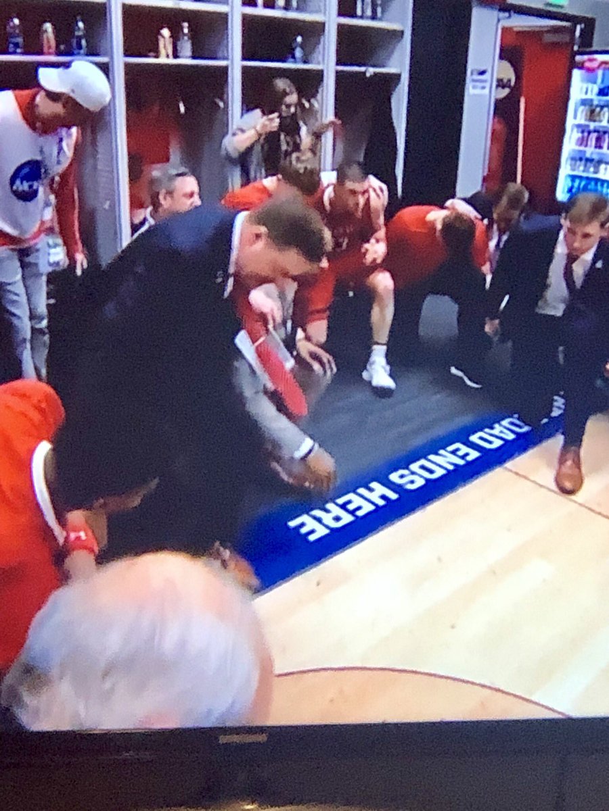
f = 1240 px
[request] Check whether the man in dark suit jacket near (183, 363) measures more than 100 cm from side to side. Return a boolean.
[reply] False
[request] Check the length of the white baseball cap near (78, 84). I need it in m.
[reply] Around 0.223 m, longest side.
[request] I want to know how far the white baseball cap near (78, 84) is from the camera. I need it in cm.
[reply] Looks like 358.5 cm.
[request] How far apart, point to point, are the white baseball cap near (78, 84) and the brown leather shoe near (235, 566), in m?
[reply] About 1.643 m apart.
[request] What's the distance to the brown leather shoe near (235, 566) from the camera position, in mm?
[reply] Close to 4165 mm.
